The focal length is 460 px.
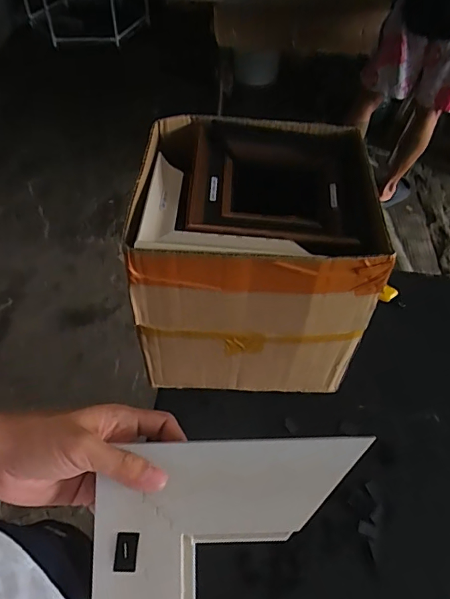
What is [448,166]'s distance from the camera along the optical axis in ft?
7.142

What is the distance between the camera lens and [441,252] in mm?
1926

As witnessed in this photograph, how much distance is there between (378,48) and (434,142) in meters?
0.837

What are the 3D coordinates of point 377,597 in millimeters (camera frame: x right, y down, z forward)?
(178, 350, 542)

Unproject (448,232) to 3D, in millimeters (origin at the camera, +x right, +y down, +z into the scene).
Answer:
(973, -289, 2012)

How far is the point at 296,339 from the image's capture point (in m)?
0.572

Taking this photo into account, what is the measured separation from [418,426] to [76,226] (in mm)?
1606

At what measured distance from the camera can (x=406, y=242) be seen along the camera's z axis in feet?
6.916

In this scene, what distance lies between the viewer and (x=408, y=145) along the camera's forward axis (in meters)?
1.827

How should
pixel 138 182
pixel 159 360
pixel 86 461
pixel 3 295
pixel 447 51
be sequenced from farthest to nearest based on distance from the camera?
1. pixel 3 295
2. pixel 447 51
3. pixel 159 360
4. pixel 138 182
5. pixel 86 461

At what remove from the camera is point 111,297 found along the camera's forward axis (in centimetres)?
166.2

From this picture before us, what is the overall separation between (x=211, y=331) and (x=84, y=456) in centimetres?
27.8

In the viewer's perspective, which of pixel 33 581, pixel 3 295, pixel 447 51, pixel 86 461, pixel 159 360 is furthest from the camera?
pixel 3 295

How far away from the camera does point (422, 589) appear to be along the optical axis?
21.81 inches

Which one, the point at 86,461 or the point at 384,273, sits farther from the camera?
the point at 384,273

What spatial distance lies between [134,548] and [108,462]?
0.066 meters

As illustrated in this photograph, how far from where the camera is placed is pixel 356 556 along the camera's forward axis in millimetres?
567

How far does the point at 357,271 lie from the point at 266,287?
97 mm

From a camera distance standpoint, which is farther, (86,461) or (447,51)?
(447,51)

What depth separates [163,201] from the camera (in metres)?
0.542

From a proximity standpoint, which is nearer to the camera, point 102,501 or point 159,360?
point 102,501

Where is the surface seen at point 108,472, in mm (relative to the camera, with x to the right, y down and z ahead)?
(-78, 116, 310)

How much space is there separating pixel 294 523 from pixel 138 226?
1.049 feet
